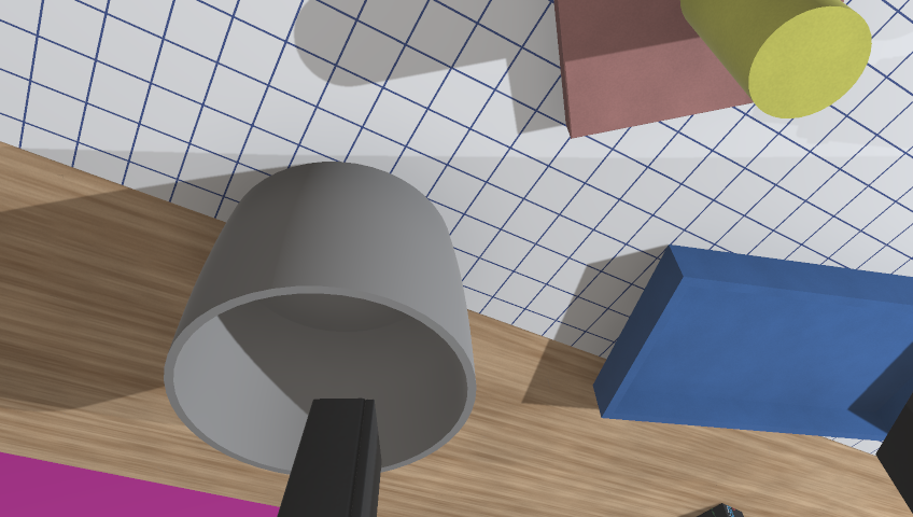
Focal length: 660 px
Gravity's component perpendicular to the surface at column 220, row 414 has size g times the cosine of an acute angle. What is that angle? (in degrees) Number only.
89
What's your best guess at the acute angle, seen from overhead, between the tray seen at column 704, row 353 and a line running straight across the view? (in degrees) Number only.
12
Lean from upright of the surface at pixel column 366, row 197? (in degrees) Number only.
5
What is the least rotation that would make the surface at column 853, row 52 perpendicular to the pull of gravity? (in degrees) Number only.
0
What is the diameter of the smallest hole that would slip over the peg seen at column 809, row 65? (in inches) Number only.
1.3
